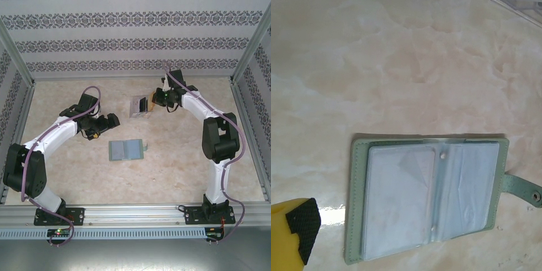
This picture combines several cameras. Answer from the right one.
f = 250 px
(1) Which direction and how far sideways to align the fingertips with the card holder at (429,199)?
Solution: Left 0.3 inches.
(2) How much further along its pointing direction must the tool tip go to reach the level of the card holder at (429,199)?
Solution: 3.9 inches.
